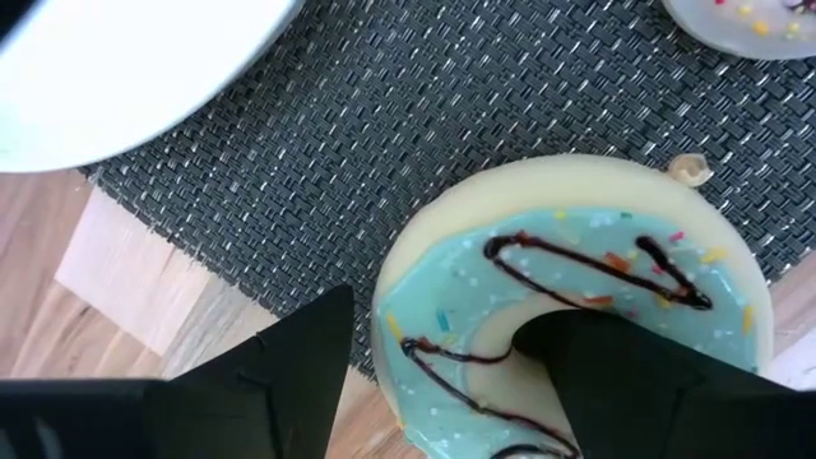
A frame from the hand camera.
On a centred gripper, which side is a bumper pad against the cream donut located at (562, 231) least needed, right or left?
left
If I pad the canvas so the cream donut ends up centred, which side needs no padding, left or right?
left
